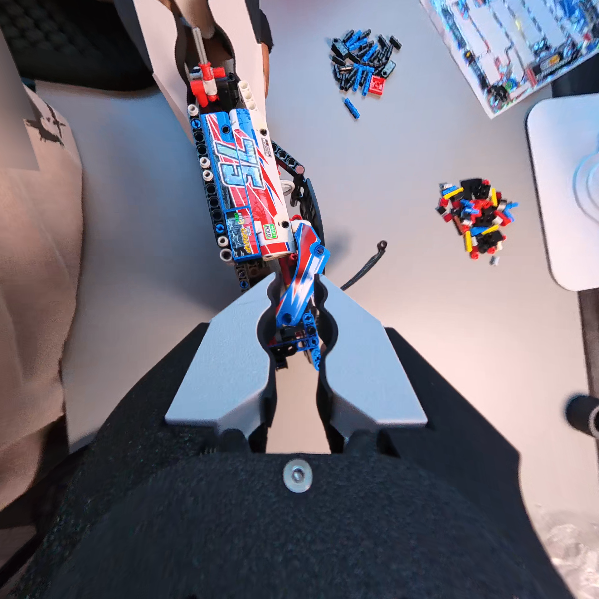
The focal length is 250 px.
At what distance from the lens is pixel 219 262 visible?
0.272 m

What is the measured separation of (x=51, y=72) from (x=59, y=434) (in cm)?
37.1

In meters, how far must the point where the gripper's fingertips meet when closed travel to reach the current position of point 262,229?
0.037

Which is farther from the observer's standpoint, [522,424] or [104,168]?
[522,424]

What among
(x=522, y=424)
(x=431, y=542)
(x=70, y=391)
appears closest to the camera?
(x=431, y=542)

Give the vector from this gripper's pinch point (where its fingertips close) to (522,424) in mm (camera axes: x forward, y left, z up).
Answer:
(137, -257, -159)

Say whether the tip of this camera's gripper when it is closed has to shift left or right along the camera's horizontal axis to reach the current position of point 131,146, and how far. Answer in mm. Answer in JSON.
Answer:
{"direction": "left", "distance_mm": 178}

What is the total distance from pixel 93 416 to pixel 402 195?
0.409m

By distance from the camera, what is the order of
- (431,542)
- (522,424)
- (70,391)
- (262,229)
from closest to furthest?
1. (431,542)
2. (262,229)
3. (70,391)
4. (522,424)

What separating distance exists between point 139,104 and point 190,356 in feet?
1.059

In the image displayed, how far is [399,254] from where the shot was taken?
28.5cm

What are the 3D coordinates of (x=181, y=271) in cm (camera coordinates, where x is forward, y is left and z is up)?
(26.9, 12.6, 3.0)

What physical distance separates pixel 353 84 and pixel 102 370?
41.3 cm

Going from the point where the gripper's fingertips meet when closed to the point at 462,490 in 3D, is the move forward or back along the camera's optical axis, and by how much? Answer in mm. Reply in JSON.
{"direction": "back", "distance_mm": 102}

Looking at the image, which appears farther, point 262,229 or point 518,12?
point 518,12

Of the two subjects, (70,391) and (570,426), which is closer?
(70,391)

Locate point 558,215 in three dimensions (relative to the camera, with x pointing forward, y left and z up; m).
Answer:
(0.294, -0.302, 0.099)

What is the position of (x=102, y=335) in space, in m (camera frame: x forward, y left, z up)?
(0.262, 0.206, -0.038)

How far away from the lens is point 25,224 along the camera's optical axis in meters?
0.213

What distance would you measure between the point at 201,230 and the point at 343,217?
0.156 metres

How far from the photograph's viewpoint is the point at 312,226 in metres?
0.185

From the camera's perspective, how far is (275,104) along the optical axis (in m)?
0.278

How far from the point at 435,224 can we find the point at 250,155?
226 mm

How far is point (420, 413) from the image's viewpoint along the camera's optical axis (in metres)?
0.065

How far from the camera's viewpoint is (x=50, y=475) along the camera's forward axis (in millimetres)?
243

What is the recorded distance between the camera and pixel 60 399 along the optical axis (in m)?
0.256

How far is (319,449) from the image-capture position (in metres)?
0.275
